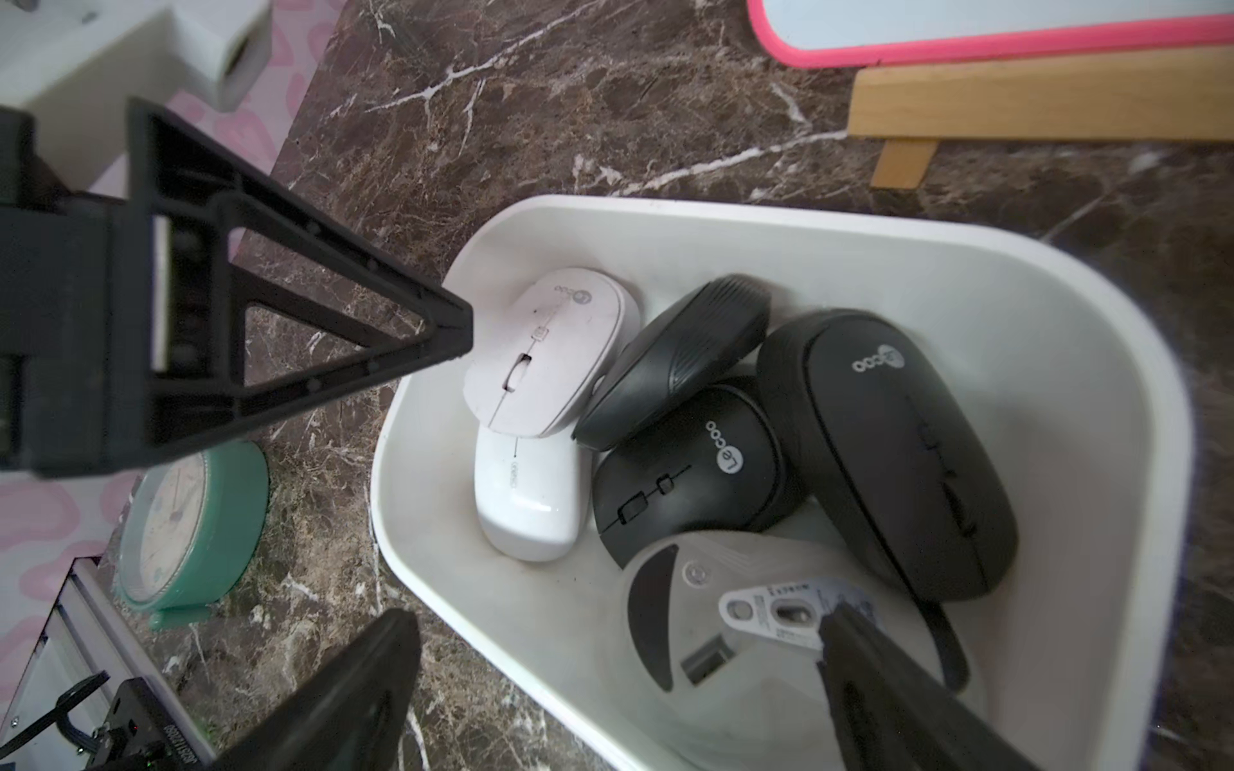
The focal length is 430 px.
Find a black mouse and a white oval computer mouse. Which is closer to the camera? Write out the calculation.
Black mouse: pixel (884, 451), depth ≈ 14.0 cm
White oval computer mouse: pixel (572, 322), depth ≈ 19.8 cm
Comparison: 14.0 < 19.8
Closer: black mouse
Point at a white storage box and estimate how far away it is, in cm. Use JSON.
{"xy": [996, 303], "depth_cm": 13.4}
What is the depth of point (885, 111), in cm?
15.2
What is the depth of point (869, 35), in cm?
15.5
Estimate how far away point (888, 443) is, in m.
0.141
